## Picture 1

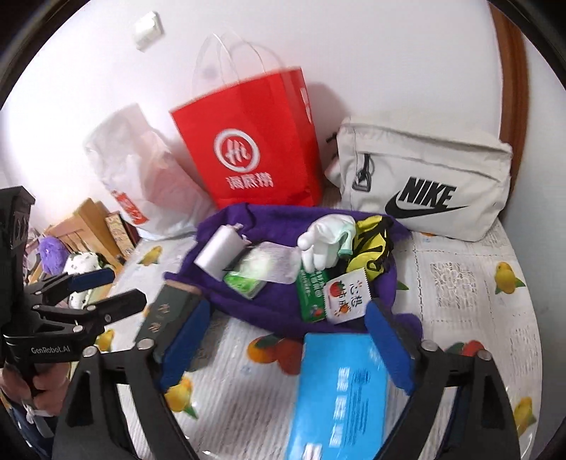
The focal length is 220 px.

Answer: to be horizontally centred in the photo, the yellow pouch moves left.
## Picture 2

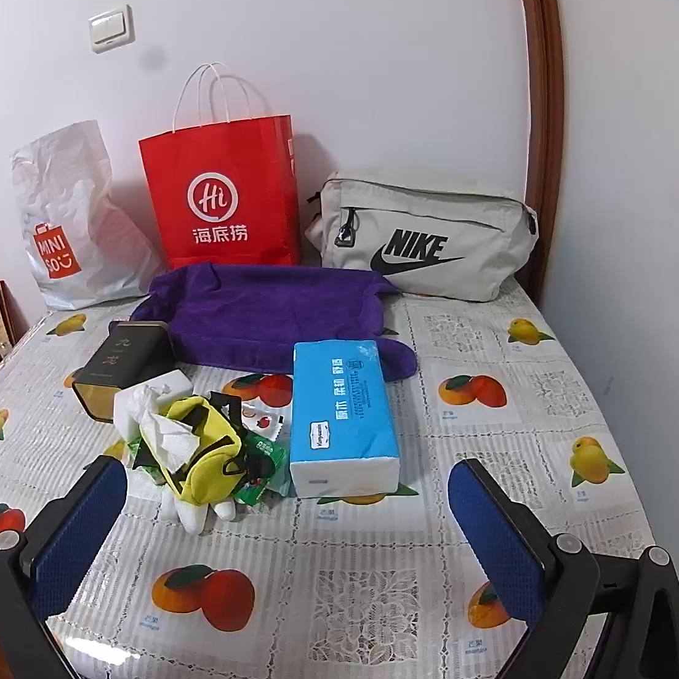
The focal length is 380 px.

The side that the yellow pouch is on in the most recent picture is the left.
